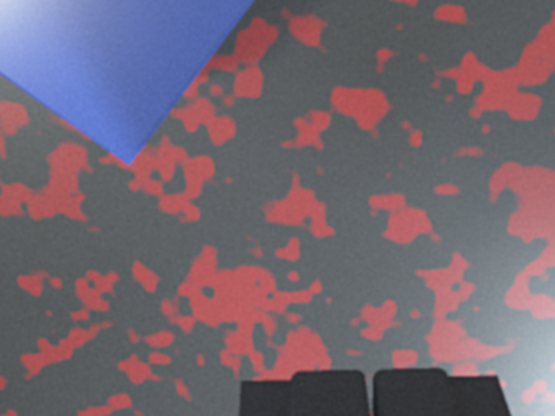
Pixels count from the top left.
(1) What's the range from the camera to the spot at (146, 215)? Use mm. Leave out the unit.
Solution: 172
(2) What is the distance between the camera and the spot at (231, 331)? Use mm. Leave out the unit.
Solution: 182
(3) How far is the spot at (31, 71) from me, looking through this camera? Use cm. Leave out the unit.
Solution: 12.4
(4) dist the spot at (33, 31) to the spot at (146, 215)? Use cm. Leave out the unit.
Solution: 5.7
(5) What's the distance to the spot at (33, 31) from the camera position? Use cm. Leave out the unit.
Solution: 12.1
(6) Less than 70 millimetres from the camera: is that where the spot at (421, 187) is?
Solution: No.
